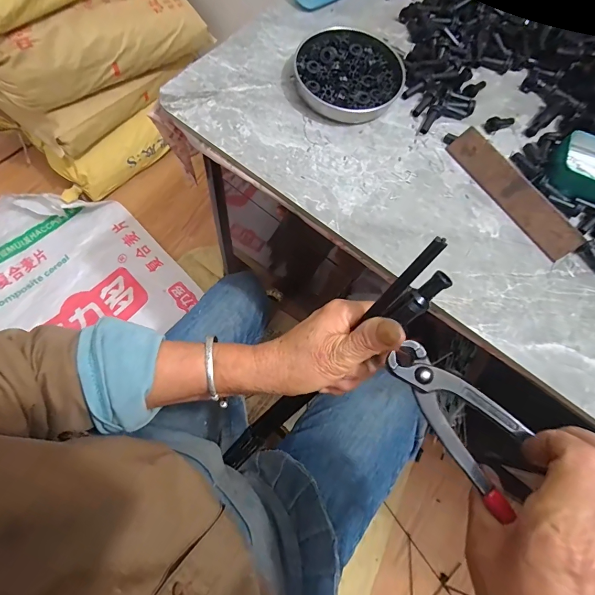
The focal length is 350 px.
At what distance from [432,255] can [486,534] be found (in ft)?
0.549

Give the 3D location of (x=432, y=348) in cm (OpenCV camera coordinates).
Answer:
(44.4, 16.7, 120.9)

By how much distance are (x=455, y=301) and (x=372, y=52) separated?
349 millimetres

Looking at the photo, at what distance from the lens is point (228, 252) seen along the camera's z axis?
868 millimetres

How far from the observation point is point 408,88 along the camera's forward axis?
0.467 m

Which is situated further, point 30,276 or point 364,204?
point 30,276

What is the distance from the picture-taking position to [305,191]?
40.2cm

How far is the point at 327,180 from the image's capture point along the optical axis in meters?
0.411

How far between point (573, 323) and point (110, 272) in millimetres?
1172

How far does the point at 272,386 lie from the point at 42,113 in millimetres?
1099

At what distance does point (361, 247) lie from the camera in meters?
0.388

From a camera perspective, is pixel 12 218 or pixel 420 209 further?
pixel 12 218

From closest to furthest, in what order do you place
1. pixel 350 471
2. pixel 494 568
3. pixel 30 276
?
pixel 494 568
pixel 350 471
pixel 30 276

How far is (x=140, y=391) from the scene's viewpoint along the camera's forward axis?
0.261m

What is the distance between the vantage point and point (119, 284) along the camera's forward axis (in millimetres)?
1102

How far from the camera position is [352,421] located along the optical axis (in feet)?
1.547

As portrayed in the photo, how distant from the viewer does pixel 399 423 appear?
47.9 centimetres

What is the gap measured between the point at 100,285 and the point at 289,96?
3.071ft

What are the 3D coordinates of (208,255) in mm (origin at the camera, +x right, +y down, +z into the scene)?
(-297, -141, 1134)

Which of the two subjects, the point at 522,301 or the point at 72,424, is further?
the point at 522,301

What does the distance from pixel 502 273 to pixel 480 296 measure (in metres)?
0.041

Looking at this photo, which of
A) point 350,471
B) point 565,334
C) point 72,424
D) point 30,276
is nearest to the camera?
point 72,424

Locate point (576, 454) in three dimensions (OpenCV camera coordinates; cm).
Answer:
(14.4, 8.1, 19.7)
